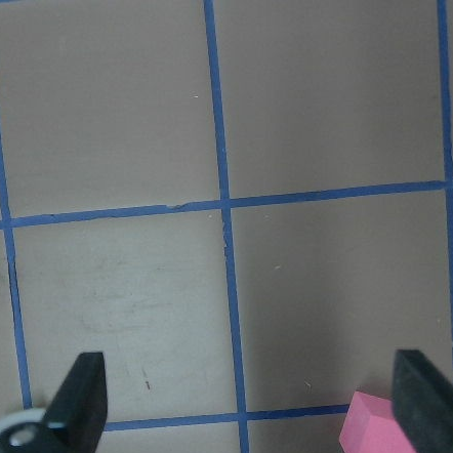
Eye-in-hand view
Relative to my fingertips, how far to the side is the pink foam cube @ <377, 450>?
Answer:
right 14.4 cm
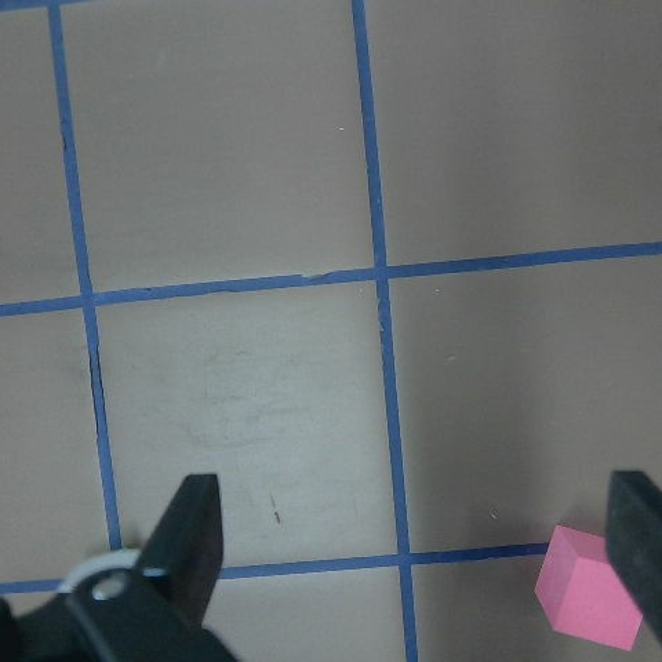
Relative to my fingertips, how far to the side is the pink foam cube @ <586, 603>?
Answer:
right 14.4 cm
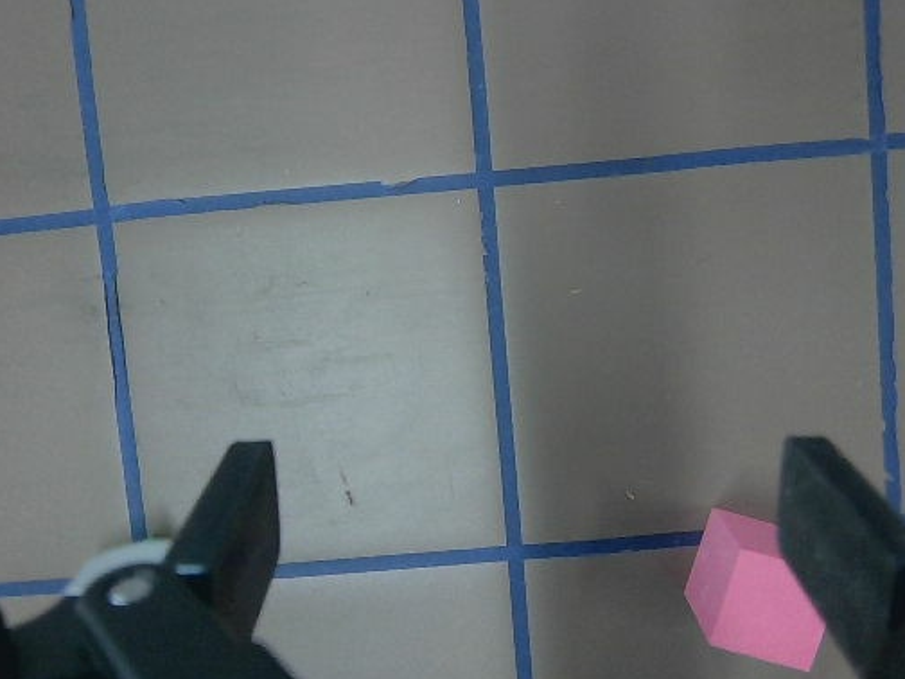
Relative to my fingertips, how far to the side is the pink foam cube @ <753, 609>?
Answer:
right 14.4 cm
